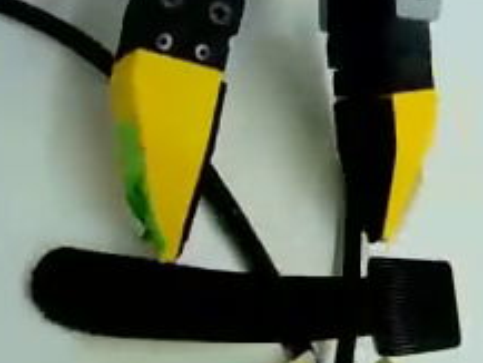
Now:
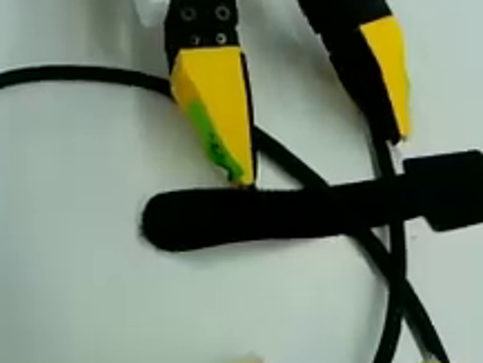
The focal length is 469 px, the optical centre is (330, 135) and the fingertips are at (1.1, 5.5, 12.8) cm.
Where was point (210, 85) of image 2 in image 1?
[159, 114]
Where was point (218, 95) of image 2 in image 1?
[166, 132]
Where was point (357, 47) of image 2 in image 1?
[378, 122]
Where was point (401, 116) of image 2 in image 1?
[393, 213]
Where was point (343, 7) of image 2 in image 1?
[382, 58]
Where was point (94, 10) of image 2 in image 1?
out of view
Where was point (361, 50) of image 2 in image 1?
[383, 127]
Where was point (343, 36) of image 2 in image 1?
[366, 95]
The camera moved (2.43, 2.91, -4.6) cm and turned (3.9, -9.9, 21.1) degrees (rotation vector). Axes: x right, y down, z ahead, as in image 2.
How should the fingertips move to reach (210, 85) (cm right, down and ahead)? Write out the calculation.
In image 1: (159, 114)
Lens distortion: small
Corrected for the turn = (159, 114) rotated by (-3.9, 9.9, -21.1) degrees = (253, 191)
Shift in y = 191 - 85 = 106 px
Pixels from centre = 191 - 135 = 56 px
Depth = (focal length · move down - pixels from centre · move ahead) / shift = (469 · 2.91 - 56 · (-4.6)) / 106 = (1364.79 - (-257.6)) / 106 = 1622.39 / 106 = 15.3 cm
Right of the camera = (x - centre x) · depth / focal length = (210 - 330) · 15.3 / 469 = -3.9 cm
Down from the camera = (y - centre y) · depth / focal length = (85 - 135) · 15.3 / 469 = -1.6 cm
Offset = (right, down, depth) - fingertips = (-3.9, -1.6, 15.3) - (1.1, 5.5, 12.8) = (-5.0, -7.1, 2.5) cm
Would the fingertips close on that exact spot? no
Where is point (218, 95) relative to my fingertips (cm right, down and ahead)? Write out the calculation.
In image 1: (166, 132)
Lens distortion: small
Corrected for the turn = (166, 132) rotated by (-3.9, 9.9, -21.1) degrees = (265, 205)
Shift in y = 205 - 95 = 110 px
Pixels from centre = 205 - 135 = 70 px
Depth = (focal length · move down - pixels from centre · move ahead) / shift = (469 · 2.91 - 70 · (-4.6)) / 110 = (1364.79 - (-322)) / 110 = 1686.79 / 110 = 15.3 cm
Right of the camera = (x - centre x) · depth / focal length = (218 - 330) · 15.3 / 469 = -3.7 cm
Down from the camera = (y - centre y) · depth / focal length = (95 - 135) · 15.3 / 469 = -1.3 cm
Offset = (right, down, depth) - fingertips = (-3.7, -1.3, 15.3) - (1.1, 5.5, 12.8) = (-4.8, -6.8, 2.5) cm
Would the fingertips close on that exact spot? no
